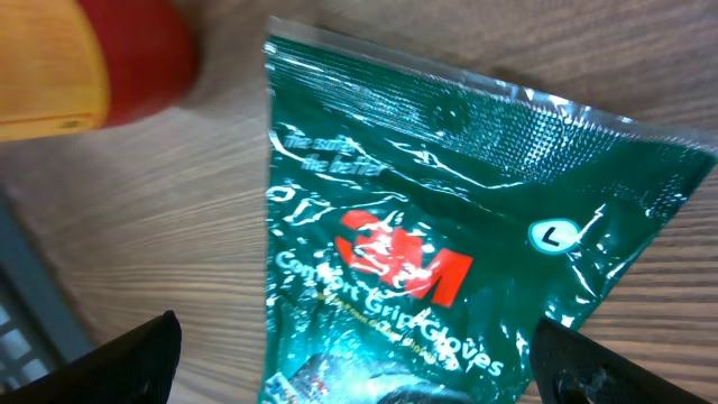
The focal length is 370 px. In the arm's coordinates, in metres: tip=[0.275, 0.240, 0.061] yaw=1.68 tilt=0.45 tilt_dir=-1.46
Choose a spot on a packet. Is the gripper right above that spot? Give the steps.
Packet: pixel (472, 196)
Where the gripper would land: (419, 236)
Gap right in the picture ≈ 0.017 m
Gap up in the picture ≈ 0.019 m
Picture right, in the arm's axes = (cos(yaw), sin(yaw)) = (cos(1.68), sin(1.68)) = (-0.109, 0.994)
Picture up, in the arm's axes = (-sin(yaw), cos(yaw)) = (-0.994, -0.109)
Move = gap right · picture right + gap up · picture up = 0.017 · (-0.109, 0.994) + 0.019 · (-0.994, -0.109) = (-0.021, 0.015) m
Goal = tip + move = (0.275, 0.240) + (-0.021, 0.015) = (0.254, 0.255) m
Distance to move = √((-0.021)² + 0.015²) = 0.026 m
Lined up (within 0.02 m)? 0.026 ≥ 0.02, so no
